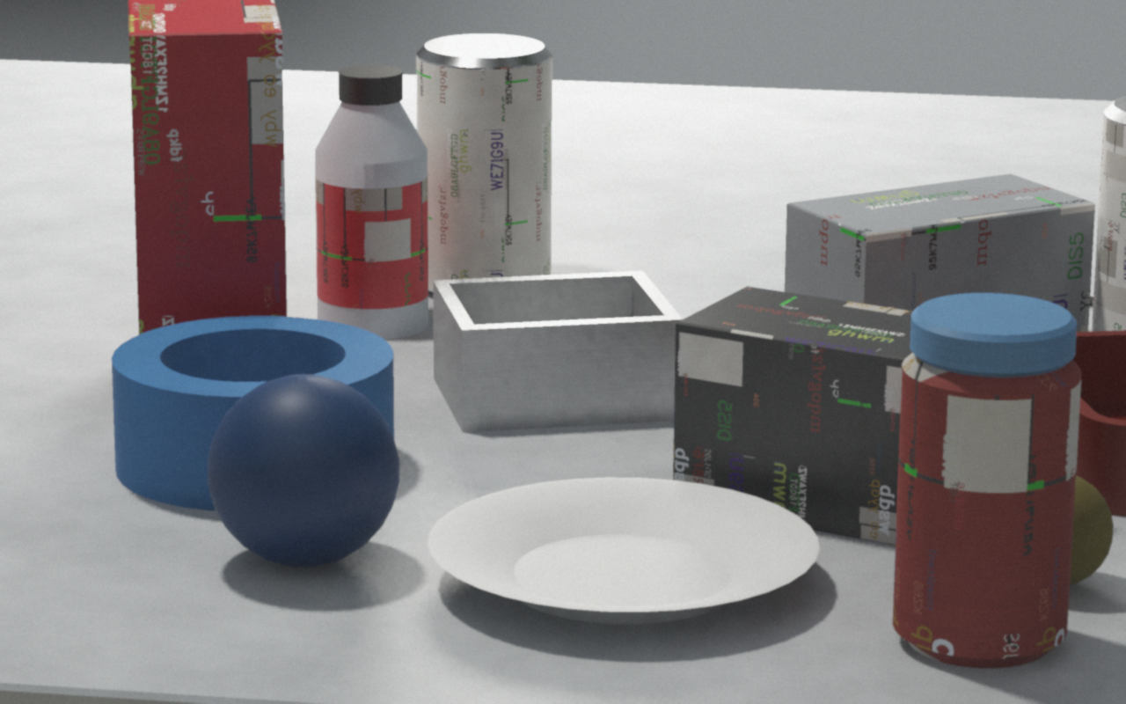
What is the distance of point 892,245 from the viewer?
142.3 cm

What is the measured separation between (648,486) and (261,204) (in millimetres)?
232

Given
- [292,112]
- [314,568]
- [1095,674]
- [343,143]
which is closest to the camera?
[1095,674]

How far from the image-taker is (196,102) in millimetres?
1380

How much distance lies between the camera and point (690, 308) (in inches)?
62.22

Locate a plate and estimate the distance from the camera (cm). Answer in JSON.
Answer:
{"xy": [623, 547], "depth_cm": 124.5}

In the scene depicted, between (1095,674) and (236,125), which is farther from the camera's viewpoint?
(236,125)

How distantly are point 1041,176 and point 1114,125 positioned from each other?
15.85 inches

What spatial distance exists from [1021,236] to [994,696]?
0.38m

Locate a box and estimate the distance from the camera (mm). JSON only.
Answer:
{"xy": [208, 159], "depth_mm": 1388}

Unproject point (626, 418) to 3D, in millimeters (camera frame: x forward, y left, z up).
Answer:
(1405, -28, -29)

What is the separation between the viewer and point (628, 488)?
1279 millimetres

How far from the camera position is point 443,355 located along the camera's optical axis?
1434 millimetres

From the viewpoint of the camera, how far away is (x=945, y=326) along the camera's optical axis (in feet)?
3.66

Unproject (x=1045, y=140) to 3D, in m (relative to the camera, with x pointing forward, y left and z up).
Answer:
(1.936, -0.287, 0.126)

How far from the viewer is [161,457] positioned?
4.255 feet

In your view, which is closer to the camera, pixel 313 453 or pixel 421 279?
pixel 313 453

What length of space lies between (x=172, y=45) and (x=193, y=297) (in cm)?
11.0

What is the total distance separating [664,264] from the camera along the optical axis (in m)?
1.66
